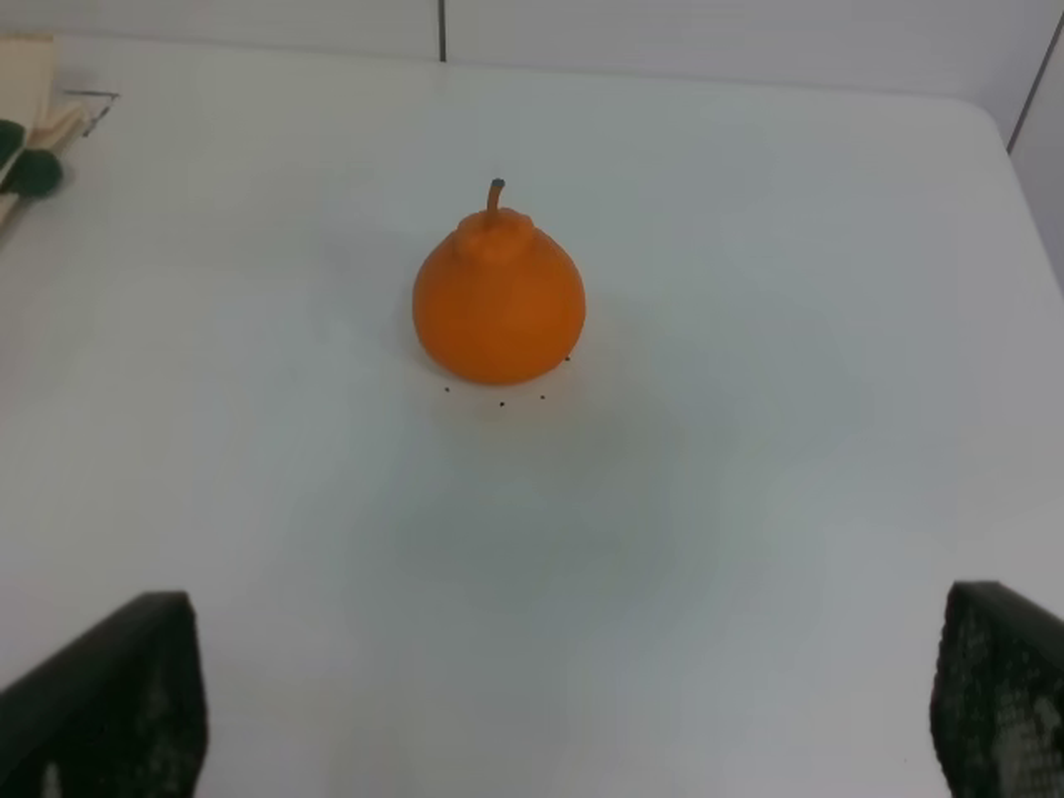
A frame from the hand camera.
Prompt: Depth estimate for the bag at (25,85), please.
Response: 61.3 centimetres.

Prompt: I want to know how far the orange at (501,300) is from the camera.
Response: 46.3 centimetres.

Prompt: Can you estimate how wide the orange at (501,300) actually is?
Response: 8.3 centimetres.

